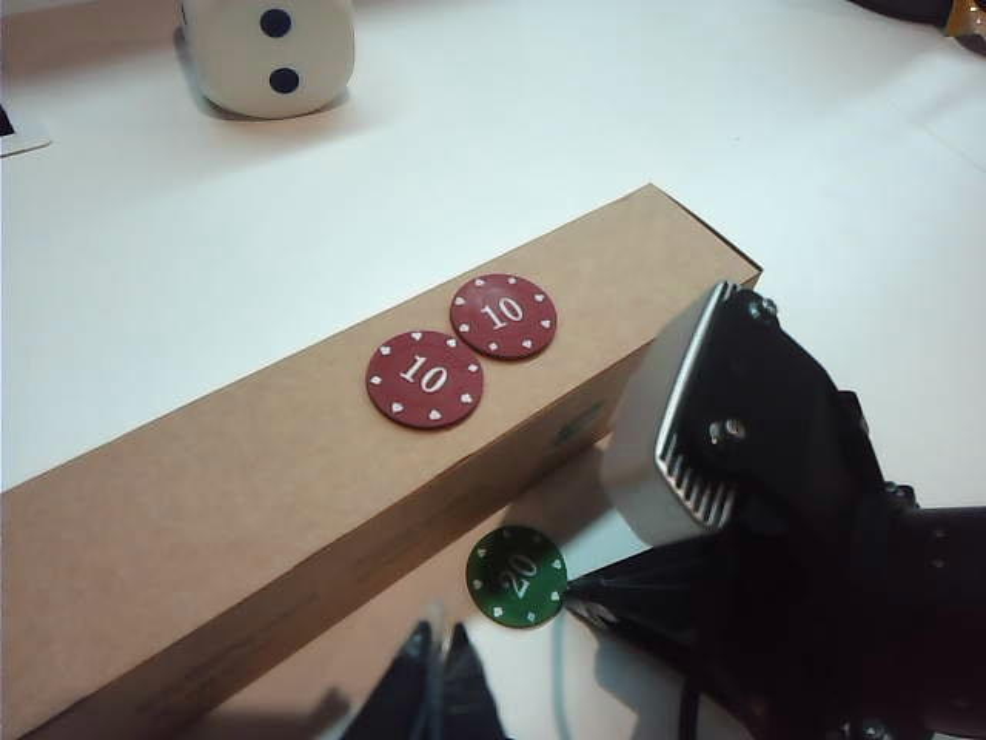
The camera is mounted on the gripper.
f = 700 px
Prompt: Lateral offset direction of the box at (176,558) relative to the TCP: left or right?
Response: Should be left.

Prompt: Which vertical way does the arm shift, in its camera's picture, to aim straight at the die at (268,57)?
Response: Up, in the camera frame.

Prompt: what sideways move puts the gripper in line with the die at (268,57)?
Response: That's 117 mm to the left.

Prompt: How far forward until the jaws are level with the die at (268,57)?
Response: 332 mm or so.

